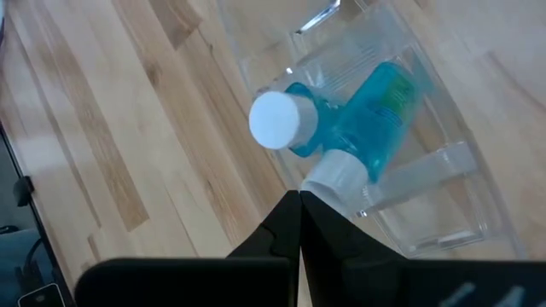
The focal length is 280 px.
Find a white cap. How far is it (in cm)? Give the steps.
Location: (283, 118)
Edge pixels: (249, 115), (316, 128)
Size in pixels = √((316 - 249)² + (128 - 115)²) = 68 px
Physical size ≈ 2.8 cm
Distance from the camera = focal length · physical size / size in pixels = 280 · 2.8 / 68 = 11.5 cm
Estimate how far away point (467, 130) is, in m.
0.158
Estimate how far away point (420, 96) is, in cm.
16.6
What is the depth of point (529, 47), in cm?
14.2
